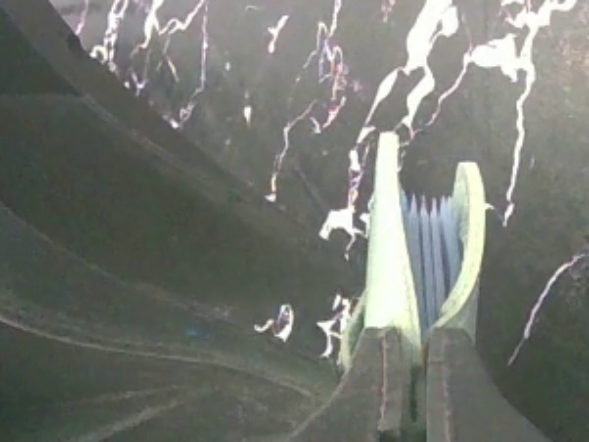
Query: Point (525, 206) farther than point (2, 71) by, in inches?
Result: 2.4 inches.
Query: How far do you reckon point (190, 210) is from point (265, 396), in inches?
Result: 1.7 inches.
Query: What's the depth to point (265, 396), in inches?
Result: 6.8 inches.
Query: Point (128, 42) closer than point (157, 288)? (yes/no)
Result: No.
Query: Judging from the image, how far is point (157, 288) from point (292, 75), in inches?
Result: 5.5 inches.
Query: How far back from the lens is point (292, 75), in inches?
Result: 12.5 inches.
Query: what depth is point (190, 210) at
Measure in inches.
Result: 7.4 inches.
Query: Taking depth into account, what's the distance between point (525, 206) and point (2, 71), in inches?
Result: 5.2 inches.
